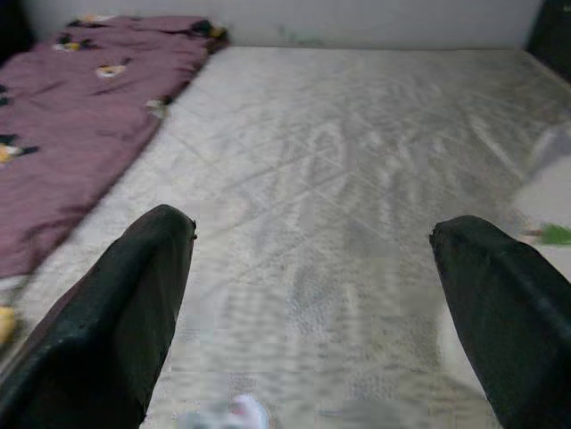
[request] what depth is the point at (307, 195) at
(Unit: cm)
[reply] 68.6
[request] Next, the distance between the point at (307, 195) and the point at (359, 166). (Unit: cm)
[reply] 14.7
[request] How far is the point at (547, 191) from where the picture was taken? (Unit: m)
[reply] 0.490
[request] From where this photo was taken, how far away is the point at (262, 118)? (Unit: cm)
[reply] 92.6
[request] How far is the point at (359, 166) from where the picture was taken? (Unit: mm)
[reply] 755
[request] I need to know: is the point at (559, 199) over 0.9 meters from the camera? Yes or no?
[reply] no
